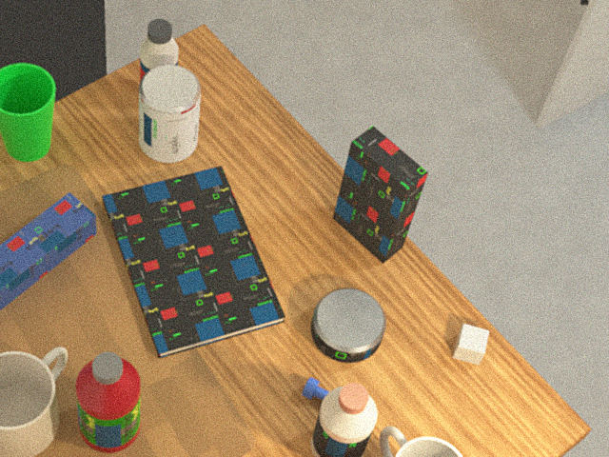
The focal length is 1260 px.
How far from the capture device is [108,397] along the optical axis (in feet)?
4.154

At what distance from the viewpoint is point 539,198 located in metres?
2.615

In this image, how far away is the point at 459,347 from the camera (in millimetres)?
1448

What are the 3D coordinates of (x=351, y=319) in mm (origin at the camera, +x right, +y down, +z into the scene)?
(54, 104, 1443)

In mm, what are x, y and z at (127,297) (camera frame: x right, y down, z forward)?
(-207, 81, 1464)

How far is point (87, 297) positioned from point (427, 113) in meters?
1.388

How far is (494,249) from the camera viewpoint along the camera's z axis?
99.75 inches

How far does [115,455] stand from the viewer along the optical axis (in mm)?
1359

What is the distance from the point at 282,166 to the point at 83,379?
0.437 m

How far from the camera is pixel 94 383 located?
1.264m

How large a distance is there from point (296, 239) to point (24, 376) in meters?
0.371

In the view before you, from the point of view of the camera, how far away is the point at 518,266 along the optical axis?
251.9 centimetres

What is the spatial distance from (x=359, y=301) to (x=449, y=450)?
0.229 m

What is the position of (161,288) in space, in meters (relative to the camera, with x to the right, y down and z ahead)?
(-0.167, 0.069, 1.463)

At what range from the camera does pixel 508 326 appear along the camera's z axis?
2442 mm

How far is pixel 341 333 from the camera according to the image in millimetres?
1431

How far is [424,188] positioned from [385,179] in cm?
119.2

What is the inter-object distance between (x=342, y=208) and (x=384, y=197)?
9.8 centimetres
